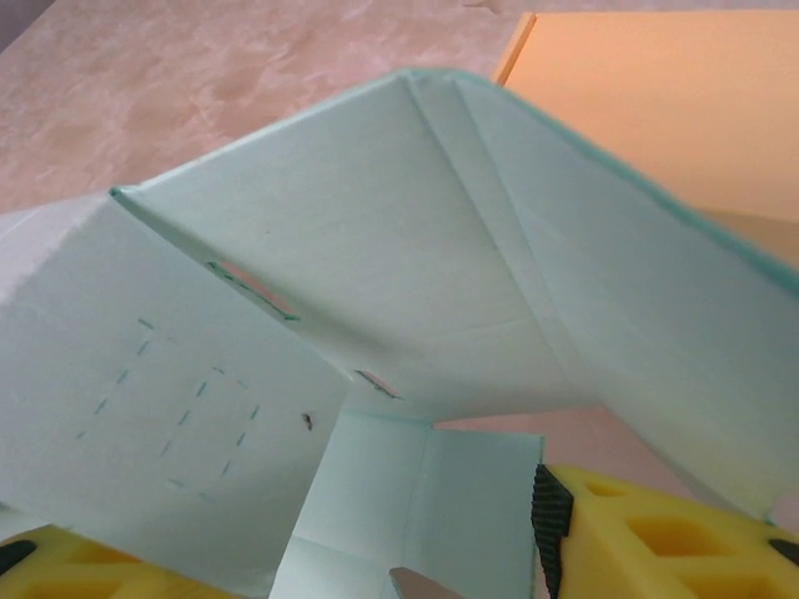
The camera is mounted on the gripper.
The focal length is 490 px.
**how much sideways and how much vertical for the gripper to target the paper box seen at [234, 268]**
Left by 2.8 centimetres / up by 4.3 centimetres

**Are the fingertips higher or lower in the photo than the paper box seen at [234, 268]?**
Lower

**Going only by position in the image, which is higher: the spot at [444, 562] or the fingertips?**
The fingertips

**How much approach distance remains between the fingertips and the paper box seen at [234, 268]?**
0.6 centimetres

